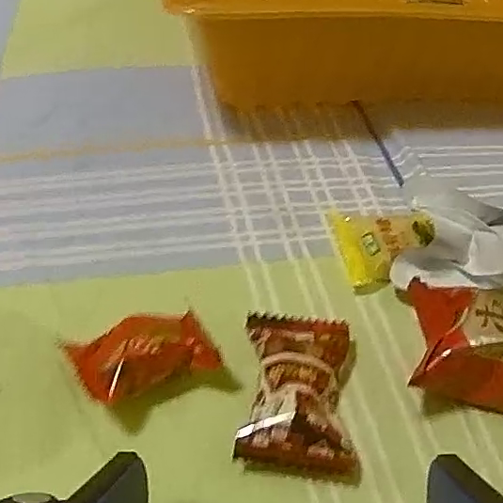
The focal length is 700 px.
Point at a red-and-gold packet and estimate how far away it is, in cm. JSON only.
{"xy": [496, 353], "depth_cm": 20.2}
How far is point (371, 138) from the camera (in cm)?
31.4
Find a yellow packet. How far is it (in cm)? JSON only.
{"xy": [379, 246], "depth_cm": 24.8}
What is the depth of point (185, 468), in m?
0.193
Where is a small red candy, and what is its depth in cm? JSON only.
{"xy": [145, 353], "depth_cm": 19.7}
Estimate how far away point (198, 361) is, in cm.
20.7
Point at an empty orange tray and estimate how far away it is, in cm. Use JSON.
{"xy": [402, 69], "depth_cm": 30.9}
